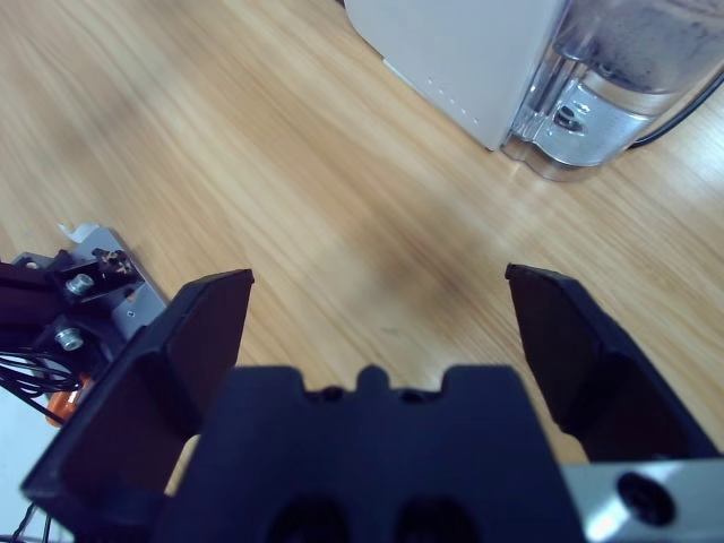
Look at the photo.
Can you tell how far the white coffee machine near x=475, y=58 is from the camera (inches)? ~7.8 in
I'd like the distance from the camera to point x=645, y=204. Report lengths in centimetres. ~23.9 cm
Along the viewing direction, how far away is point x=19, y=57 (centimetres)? ~34.2 cm
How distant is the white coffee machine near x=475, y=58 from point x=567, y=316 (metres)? ~0.184 m
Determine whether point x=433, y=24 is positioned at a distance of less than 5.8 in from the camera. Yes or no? no
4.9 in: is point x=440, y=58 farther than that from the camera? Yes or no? yes
